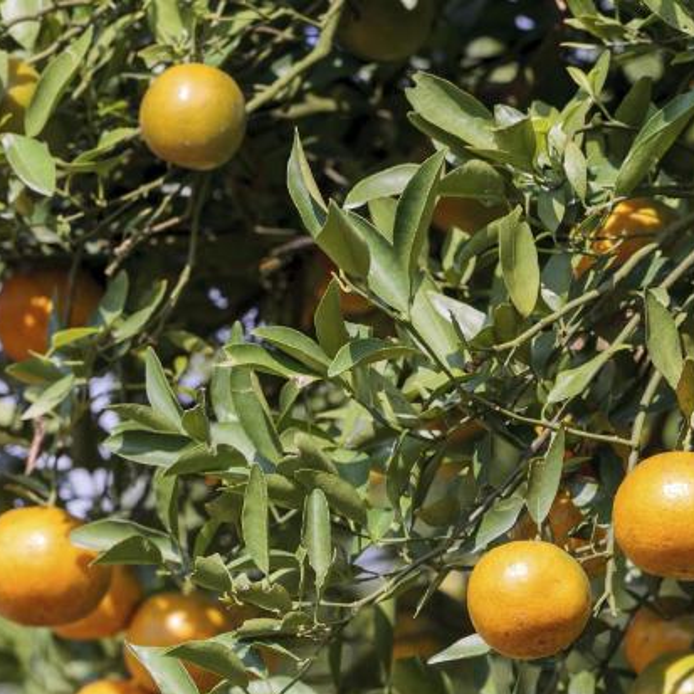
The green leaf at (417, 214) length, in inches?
2.4 inches

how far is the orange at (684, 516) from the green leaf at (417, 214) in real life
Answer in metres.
0.185 metres

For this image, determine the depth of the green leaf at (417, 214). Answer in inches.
39.7 inches

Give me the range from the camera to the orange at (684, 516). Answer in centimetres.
99.1 centimetres

